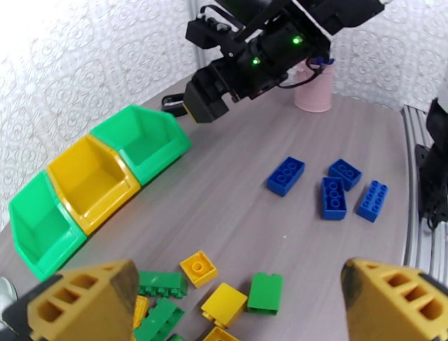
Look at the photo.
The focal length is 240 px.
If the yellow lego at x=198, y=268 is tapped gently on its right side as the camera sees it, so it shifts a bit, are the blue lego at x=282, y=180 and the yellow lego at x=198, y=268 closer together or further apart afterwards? Further apart
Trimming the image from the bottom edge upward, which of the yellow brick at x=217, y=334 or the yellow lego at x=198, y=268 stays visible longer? The yellow lego
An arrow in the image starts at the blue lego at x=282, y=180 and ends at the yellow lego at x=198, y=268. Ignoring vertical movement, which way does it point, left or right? Left
